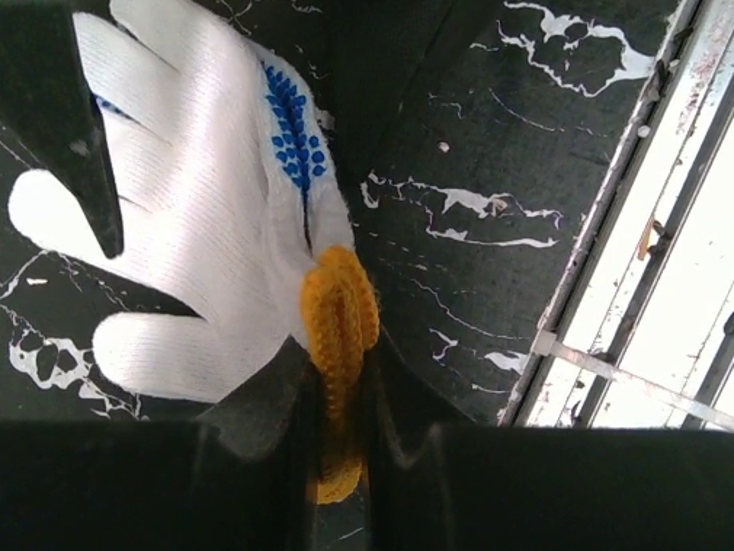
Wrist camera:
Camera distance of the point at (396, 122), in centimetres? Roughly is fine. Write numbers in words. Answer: Seventeen centimetres
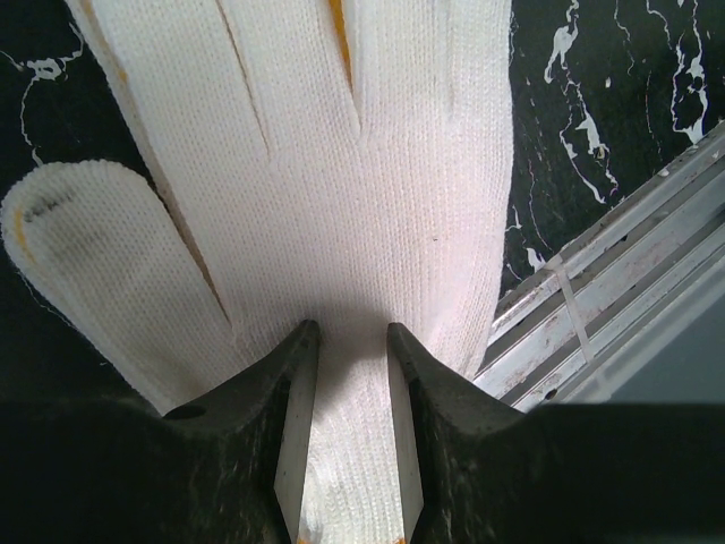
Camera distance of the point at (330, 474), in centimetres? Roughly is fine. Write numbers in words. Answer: Seventeen centimetres
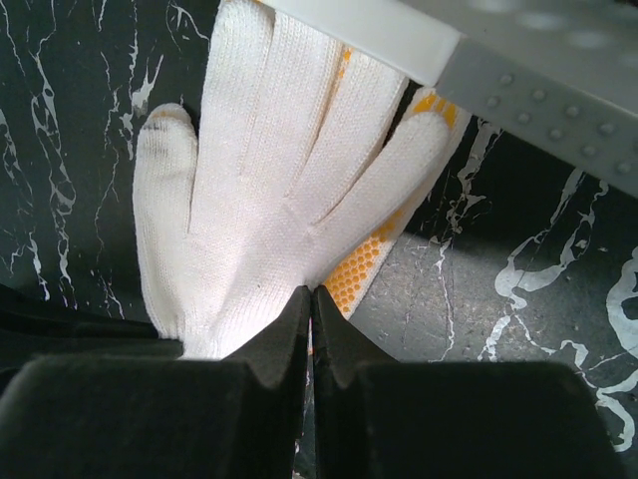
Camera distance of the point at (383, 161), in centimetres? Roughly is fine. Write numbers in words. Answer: Fourteen centimetres
